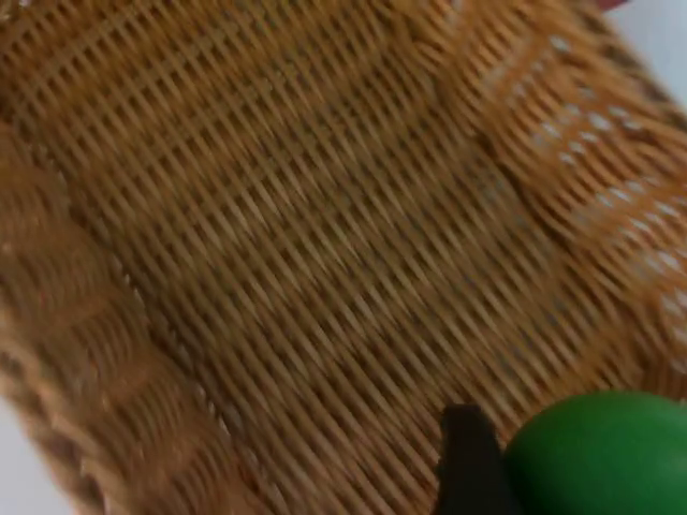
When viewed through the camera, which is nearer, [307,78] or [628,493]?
[628,493]

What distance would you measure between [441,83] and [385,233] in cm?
5.7

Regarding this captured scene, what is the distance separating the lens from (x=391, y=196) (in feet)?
0.719

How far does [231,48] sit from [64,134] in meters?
0.063

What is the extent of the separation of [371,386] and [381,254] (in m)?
0.043

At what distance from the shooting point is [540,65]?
0.195m

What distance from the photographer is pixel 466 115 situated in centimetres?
22.5

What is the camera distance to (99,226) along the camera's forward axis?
0.217 metres

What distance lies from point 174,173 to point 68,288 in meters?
0.052

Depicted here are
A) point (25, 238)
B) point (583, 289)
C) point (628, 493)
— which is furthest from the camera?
point (583, 289)

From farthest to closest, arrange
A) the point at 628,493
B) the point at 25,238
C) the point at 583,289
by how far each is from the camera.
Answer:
the point at 583,289, the point at 25,238, the point at 628,493

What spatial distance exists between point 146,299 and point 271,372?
0.047 meters

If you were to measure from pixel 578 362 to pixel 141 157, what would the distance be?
158 mm

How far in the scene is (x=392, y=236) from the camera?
21.7 cm

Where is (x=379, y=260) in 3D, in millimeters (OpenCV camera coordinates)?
(10, -3, 216)

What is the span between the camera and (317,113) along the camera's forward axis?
22.6 cm

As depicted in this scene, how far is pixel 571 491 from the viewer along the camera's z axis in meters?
0.095

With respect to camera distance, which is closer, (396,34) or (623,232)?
(623,232)

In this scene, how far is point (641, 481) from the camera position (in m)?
0.093

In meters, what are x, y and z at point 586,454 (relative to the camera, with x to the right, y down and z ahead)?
(0.035, 0.027, 0.098)

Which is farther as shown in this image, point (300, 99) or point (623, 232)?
point (300, 99)

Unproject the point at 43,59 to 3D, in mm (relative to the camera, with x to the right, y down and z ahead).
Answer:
(-105, -72, 229)

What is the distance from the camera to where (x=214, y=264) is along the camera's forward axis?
214mm
